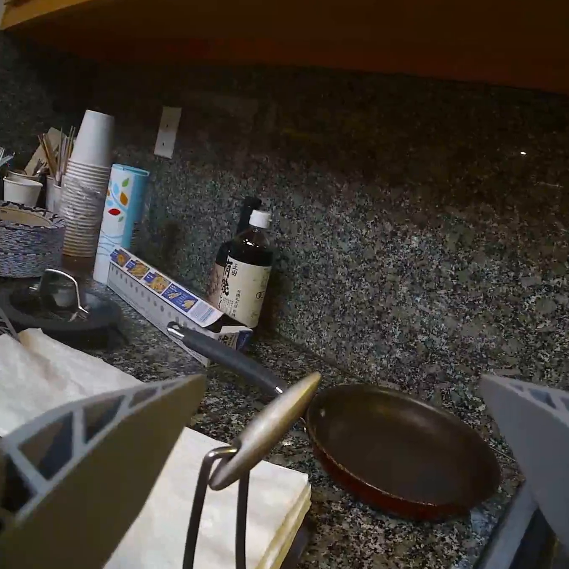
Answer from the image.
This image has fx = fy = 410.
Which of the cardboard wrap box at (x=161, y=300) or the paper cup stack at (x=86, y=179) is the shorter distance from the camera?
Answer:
the cardboard wrap box
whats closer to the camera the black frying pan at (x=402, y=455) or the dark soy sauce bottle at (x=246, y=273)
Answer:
the black frying pan
